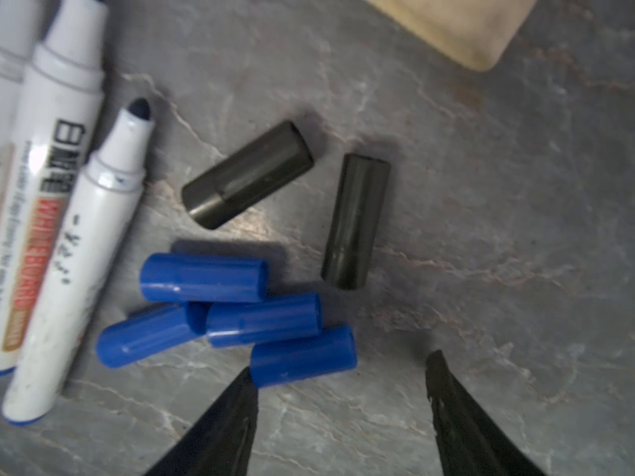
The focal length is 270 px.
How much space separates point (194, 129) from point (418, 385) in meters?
0.112

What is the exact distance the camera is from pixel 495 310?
8.6 cm

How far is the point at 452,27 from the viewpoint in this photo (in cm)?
5.7

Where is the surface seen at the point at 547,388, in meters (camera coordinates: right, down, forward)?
(0.087, 0.053, 0.094)

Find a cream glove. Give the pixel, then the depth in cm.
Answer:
(465,28), 5.7 cm

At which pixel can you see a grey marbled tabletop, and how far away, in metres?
[557, 231], 0.075 metres

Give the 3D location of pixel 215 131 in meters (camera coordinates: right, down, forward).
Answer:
(-0.028, -0.028, 0.078)

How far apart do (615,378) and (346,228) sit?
0.116 meters

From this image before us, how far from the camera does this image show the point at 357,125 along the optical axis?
7.2cm

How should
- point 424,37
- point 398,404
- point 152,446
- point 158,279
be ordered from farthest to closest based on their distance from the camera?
point 152,446, point 398,404, point 158,279, point 424,37

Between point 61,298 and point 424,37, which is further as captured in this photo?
point 61,298

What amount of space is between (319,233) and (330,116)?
0.032 m

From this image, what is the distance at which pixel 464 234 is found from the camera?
7.9 centimetres

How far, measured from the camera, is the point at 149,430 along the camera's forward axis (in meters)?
0.125

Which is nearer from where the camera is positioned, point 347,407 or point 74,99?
point 74,99

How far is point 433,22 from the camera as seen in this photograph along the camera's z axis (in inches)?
2.26

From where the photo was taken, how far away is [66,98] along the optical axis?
0.227 feet

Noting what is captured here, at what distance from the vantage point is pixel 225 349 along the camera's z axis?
10.5 centimetres
